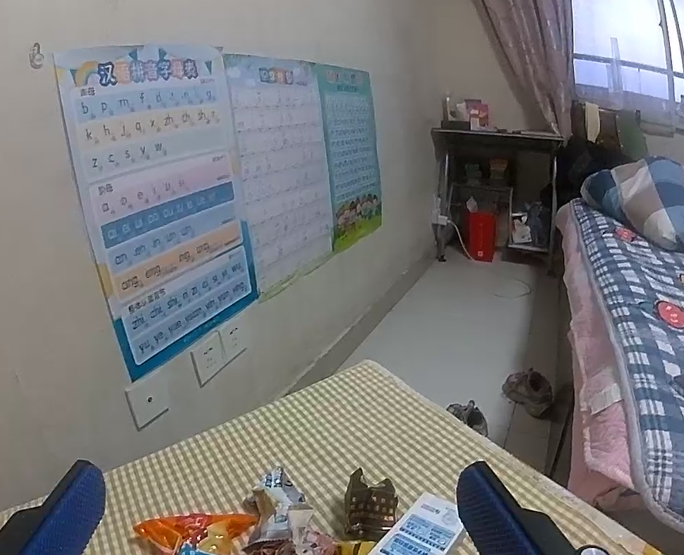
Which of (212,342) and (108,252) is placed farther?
(212,342)

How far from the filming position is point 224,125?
844mm

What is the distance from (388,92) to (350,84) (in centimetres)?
35.8

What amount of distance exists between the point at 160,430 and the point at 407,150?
154.5cm

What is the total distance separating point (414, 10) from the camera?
1.87m

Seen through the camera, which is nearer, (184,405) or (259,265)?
(184,405)

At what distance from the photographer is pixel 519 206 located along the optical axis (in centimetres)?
237.4

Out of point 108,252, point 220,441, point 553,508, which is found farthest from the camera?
point 108,252

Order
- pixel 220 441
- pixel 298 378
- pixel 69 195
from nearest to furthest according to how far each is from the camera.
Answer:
pixel 220 441
pixel 69 195
pixel 298 378

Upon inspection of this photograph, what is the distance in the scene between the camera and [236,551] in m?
0.32

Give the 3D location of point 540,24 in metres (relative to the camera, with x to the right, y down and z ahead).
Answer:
(1.152, -1.458, 1.959)

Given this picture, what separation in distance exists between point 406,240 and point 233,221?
1.16 metres

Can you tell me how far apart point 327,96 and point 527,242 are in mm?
1527

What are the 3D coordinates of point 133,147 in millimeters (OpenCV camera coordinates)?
(-338, -232, 648)

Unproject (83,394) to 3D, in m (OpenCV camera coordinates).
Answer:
(-0.416, 0.180, 0.593)

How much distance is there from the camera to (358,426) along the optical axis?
488 millimetres

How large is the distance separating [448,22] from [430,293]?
5.382 feet

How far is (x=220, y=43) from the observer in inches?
31.31

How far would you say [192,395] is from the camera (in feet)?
2.71

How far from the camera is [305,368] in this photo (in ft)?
4.05

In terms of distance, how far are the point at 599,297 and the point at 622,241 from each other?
0.44 meters

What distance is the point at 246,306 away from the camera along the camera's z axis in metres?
0.96

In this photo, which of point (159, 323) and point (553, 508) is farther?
point (159, 323)
